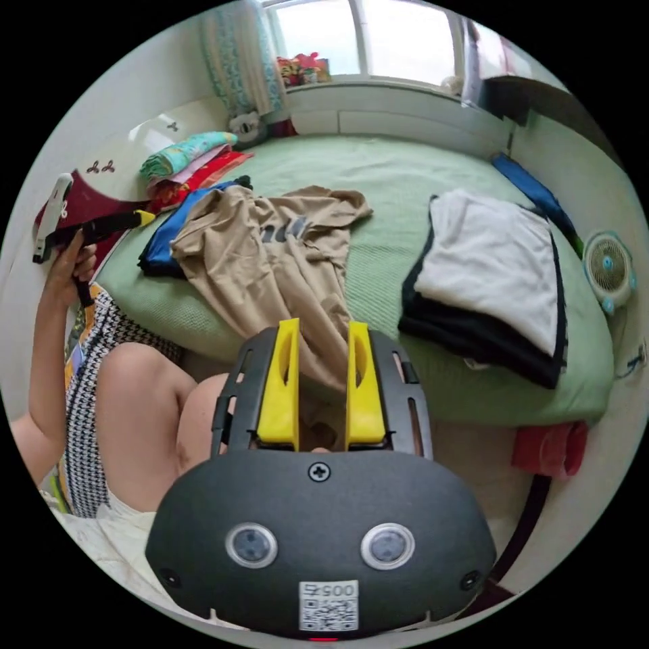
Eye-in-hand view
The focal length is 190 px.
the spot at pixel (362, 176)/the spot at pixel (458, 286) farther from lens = the spot at pixel (362, 176)
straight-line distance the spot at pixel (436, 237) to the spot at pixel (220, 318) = 461 mm
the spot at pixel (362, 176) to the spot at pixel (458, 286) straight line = 593 mm
